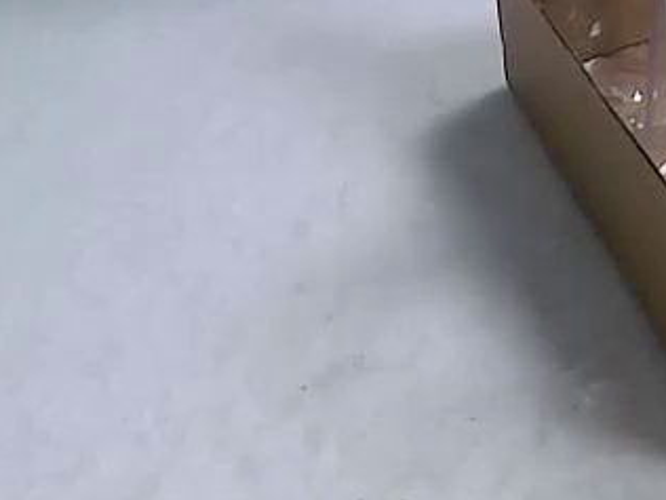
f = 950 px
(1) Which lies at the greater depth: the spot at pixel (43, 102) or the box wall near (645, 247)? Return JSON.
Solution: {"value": "spot at pixel (43, 102)"}
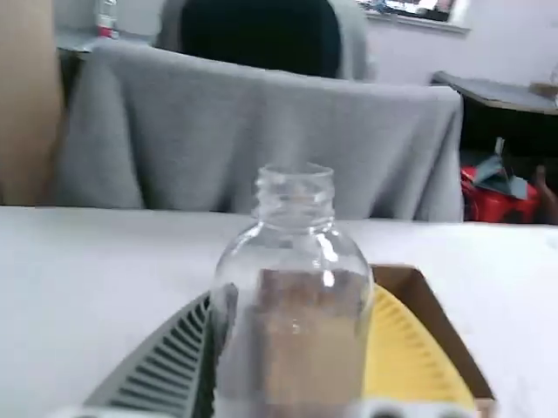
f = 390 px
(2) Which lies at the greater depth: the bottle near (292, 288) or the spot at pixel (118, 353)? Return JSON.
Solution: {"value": "spot at pixel (118, 353)"}
